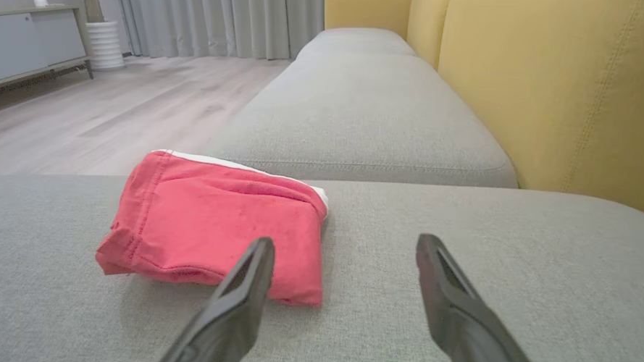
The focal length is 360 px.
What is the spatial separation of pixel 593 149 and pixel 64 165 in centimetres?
166.1

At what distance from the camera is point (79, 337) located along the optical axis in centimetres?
21.9

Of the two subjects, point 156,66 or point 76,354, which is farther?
point 156,66

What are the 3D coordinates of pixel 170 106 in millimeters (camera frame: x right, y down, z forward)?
(-871, -427, 2159)

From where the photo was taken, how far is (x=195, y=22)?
3.67m

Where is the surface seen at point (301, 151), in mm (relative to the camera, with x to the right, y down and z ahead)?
(-33, -48, 608)

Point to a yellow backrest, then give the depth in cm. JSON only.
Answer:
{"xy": [607, 67], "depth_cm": 46.0}

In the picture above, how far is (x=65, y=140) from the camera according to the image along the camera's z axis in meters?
1.67

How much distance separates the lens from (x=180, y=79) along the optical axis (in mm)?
2834

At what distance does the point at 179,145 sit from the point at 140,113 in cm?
63.1

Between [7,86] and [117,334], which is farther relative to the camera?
[7,86]

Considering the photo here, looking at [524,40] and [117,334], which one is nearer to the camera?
[117,334]

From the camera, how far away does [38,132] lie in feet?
5.86

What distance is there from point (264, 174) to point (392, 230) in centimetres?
12.7

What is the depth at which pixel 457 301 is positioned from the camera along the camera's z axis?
0.08 meters

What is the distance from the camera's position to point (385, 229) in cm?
32.4

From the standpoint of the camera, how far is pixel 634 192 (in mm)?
491

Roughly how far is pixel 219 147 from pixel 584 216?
0.54 metres
